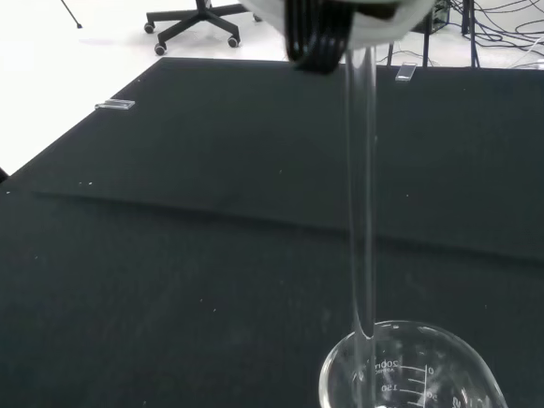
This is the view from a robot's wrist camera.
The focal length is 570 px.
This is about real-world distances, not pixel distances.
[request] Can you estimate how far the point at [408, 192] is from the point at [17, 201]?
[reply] roughly 361 millimeters
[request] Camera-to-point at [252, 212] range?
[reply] Its depth is about 491 millimeters.
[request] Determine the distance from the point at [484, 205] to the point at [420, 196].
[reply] It's about 50 millimeters.
